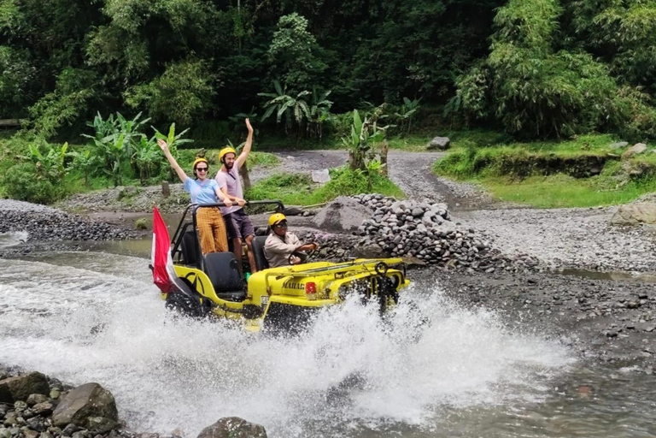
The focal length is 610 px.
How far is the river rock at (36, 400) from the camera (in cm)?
554.7
